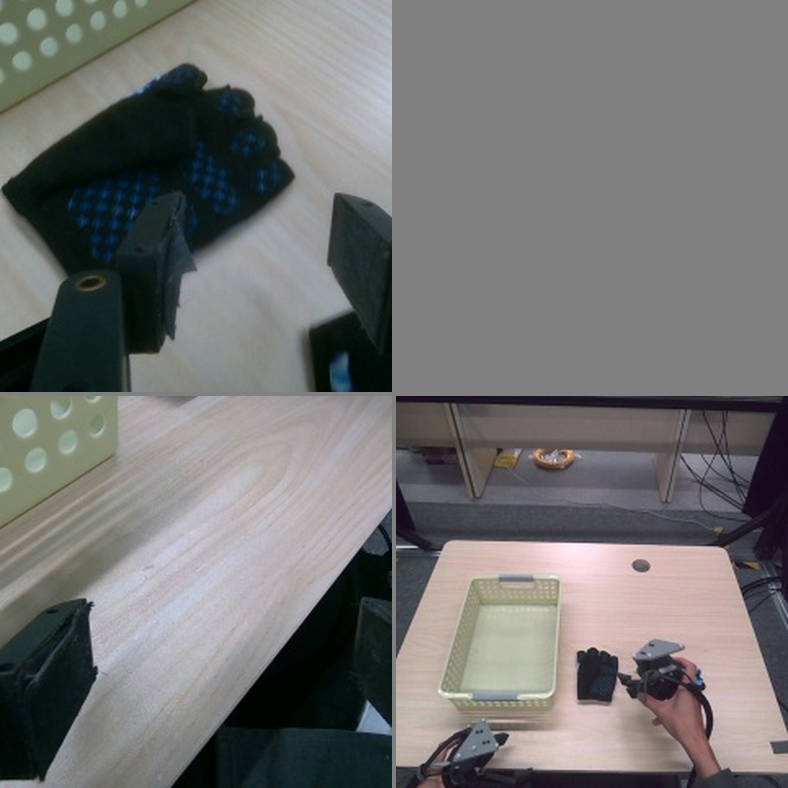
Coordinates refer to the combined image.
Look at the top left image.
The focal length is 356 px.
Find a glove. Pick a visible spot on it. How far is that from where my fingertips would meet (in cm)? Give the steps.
Where the fingertips would meet: pixel (252, 216), depth ≈ 11.2 cm
Glove: pixel (159, 164), depth ≈ 16.3 cm
Ahead = object depth - fingertip depth = 16.3 - 11.2 = 5.1 cm
Right of the fingertips ≈ -3.9 cm
Down from the fingertips ≈ -2.1 cm
Straight-line distance = sqrt(ahead^2 + right^2 + down^2) = sqrt(5.1^2 + (-3.9)^2 + (-2.1)^2) = 6.8 cm
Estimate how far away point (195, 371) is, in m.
0.135
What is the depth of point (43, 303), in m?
0.143
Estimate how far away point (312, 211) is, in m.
0.170
